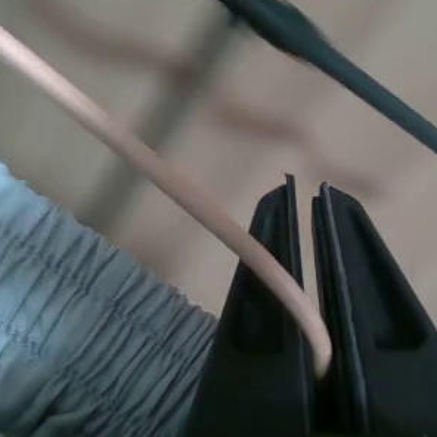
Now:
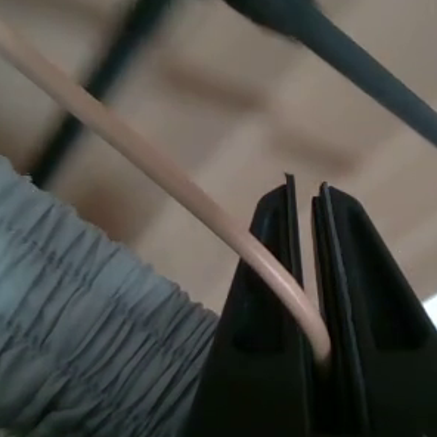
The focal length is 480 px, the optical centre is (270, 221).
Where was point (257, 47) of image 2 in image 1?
[293, 85]
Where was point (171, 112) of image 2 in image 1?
[223, 141]
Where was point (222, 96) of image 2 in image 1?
[264, 127]
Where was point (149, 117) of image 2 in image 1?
[205, 145]
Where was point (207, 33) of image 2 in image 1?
[252, 73]
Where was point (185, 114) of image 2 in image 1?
[234, 143]
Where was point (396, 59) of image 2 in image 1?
[413, 93]
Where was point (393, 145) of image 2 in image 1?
[417, 171]
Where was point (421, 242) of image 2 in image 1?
out of view
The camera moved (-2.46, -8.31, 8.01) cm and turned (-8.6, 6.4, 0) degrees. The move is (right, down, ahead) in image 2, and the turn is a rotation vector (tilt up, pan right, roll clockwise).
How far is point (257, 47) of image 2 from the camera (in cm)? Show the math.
In image 1: (293, 85)
Lens distortion: small
Without the rotation = (293, 85) rotated by (8.6, -6.4, 0) degrees = (239, 3)
Shift in y = 3 - 47 = -44 px
Pixels from centre = 3 - 221 = -218 px
Depth = (focal length × move down - pixels from centre × move ahead) / shift = (480 × (-8.31) - (-218) × 8.01) / (-44) = (-3988.8 - (-1746.18)) / (-44) = -2242.62 / (-44) = 51.0 cm
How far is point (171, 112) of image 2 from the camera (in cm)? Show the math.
In image 1: (223, 141)
Lens distortion: small
Without the rotation = (223, 141) rotated by (8.6, -6.4, 0) degrees = (165, 62)
Shift in y = 62 - 112 = -50 px
Pixels from centre = 62 - 221 = -159 px
Depth = (focal length × move down - pixels from centre × move ahead) / shift = (480 × (-8.31) - (-159) × 8.01) / (-50) = (-3988.8 - (-1273.59)) / (-50) = -2715.21 / (-50) = 54.3 cm
